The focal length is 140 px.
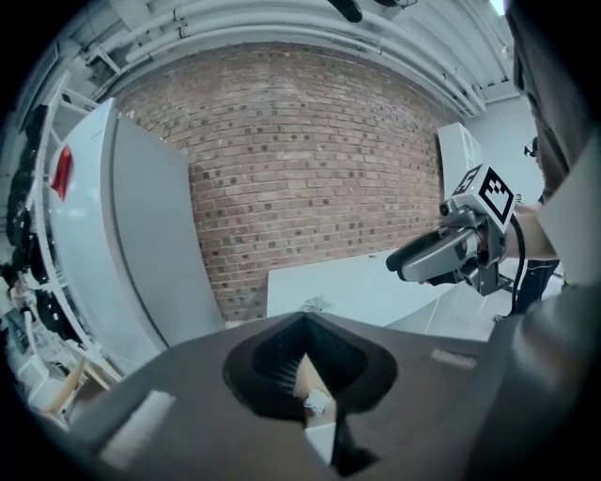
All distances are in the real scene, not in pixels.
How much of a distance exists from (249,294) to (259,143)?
38.14 inches

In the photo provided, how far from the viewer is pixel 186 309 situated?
49.0 centimetres

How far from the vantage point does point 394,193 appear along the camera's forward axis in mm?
961

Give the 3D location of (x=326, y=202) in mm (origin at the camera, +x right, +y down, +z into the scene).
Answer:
(159, -252, 875)

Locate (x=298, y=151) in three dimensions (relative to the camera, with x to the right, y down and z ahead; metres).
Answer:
(-0.019, -0.546, 0.771)

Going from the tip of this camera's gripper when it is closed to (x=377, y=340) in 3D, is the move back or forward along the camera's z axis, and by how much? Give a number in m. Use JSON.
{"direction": "back", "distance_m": 0.052}

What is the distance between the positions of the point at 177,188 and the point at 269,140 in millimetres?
569

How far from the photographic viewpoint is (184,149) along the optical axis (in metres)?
0.625

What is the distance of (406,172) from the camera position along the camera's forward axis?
940 mm

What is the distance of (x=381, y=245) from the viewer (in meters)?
1.031

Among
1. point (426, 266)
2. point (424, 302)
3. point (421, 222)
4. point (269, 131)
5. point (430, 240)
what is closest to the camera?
point (426, 266)

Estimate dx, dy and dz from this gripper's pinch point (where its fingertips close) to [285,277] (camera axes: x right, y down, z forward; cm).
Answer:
(-9.6, 15.1, 68.5)

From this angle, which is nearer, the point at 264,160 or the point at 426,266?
the point at 426,266

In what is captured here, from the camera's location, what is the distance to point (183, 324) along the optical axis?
0.439 metres

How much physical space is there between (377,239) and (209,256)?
1190 mm

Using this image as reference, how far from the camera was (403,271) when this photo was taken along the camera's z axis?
0.141 metres

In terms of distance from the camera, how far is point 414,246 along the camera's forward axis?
196mm

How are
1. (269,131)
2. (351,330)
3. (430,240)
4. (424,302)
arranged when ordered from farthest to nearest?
(269,131) → (424,302) → (430,240) → (351,330)

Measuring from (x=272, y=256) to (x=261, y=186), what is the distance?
1.432ft

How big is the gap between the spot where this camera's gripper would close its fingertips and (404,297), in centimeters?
61.7

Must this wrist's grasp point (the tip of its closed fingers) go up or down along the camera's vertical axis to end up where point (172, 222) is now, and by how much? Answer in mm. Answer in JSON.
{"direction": "up", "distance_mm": 139}

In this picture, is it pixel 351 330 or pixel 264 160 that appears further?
pixel 264 160

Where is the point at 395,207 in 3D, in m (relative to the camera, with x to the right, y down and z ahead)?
(0.749, -0.277, 0.986)

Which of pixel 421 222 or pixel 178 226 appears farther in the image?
pixel 421 222

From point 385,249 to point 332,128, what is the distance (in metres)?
0.975

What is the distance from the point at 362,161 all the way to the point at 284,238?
0.756 metres

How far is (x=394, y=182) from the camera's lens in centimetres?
94.0
